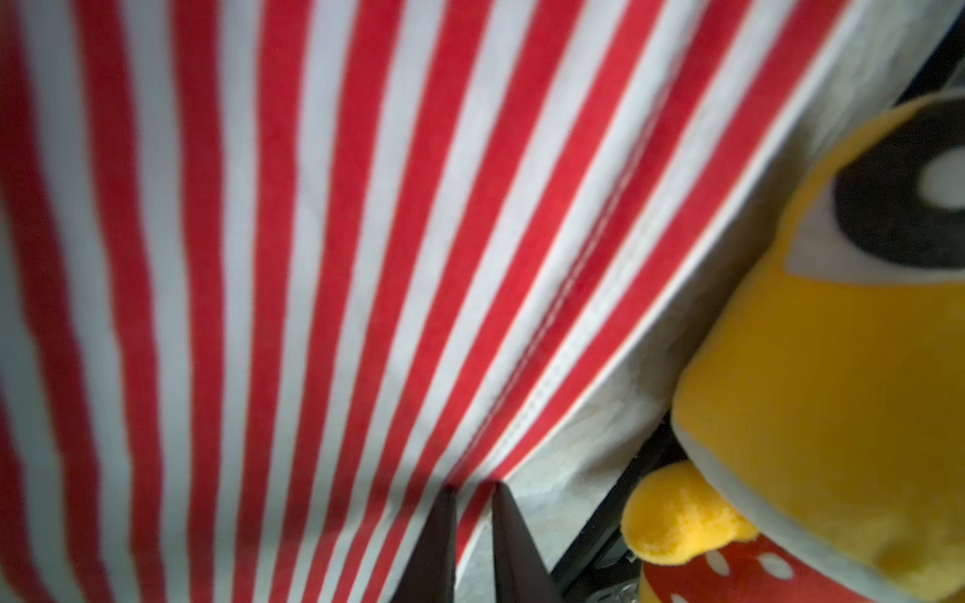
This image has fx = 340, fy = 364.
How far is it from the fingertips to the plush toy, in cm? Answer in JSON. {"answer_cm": 7.7}
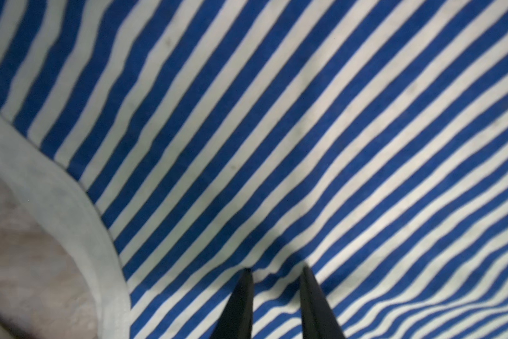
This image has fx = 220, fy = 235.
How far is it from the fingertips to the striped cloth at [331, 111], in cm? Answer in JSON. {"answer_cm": 7.0}
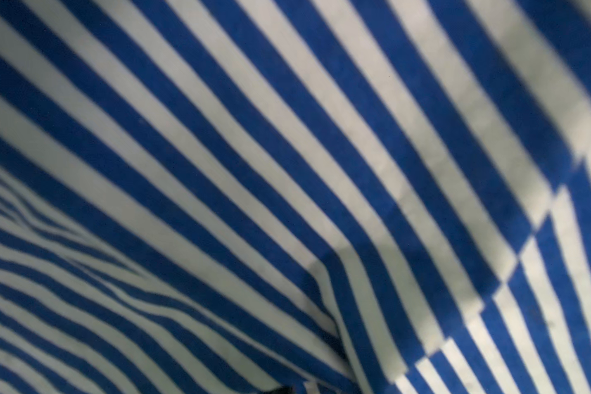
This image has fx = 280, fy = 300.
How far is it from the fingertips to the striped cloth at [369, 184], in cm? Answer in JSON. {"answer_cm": 6.6}
